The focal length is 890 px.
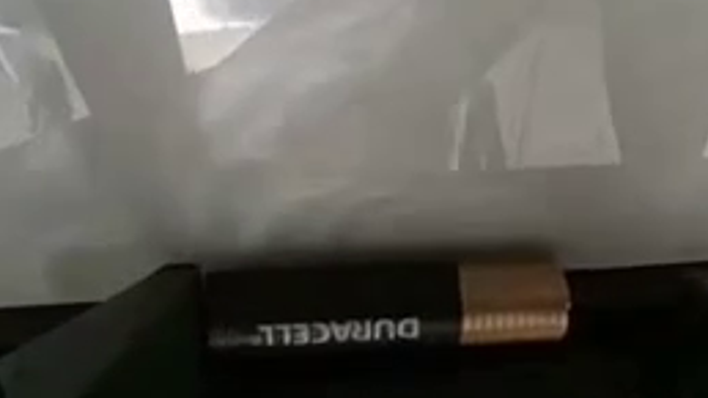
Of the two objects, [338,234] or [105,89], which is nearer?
[105,89]

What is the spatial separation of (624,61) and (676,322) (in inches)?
1.48

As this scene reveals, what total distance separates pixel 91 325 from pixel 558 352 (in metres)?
0.06

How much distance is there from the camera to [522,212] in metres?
0.11

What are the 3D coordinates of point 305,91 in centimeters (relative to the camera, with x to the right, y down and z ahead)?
(-0.4, -1.0, 8.2)

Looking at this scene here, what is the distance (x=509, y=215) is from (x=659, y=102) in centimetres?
2.6

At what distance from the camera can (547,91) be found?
8.5 centimetres

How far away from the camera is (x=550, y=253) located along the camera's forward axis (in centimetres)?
11.9

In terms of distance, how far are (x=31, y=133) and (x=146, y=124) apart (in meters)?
0.01

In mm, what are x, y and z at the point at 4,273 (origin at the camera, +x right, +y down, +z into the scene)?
(-44, 9, 112)

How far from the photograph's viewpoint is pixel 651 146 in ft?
0.32

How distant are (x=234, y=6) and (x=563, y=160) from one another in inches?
1.72

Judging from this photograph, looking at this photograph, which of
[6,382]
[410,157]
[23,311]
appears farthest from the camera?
[23,311]

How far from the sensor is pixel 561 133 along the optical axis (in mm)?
92

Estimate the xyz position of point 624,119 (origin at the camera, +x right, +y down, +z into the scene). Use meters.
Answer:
(0.028, -0.008, 0.091)

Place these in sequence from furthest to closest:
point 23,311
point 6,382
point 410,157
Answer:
point 23,311, point 410,157, point 6,382

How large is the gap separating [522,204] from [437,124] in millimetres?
22

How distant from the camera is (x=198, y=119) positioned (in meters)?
0.09

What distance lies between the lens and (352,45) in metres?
0.08

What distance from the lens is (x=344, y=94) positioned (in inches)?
3.26

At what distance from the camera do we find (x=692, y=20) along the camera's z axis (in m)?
0.08

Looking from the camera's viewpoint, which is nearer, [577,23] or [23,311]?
[577,23]

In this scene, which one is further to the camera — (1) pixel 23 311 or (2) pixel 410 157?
(1) pixel 23 311
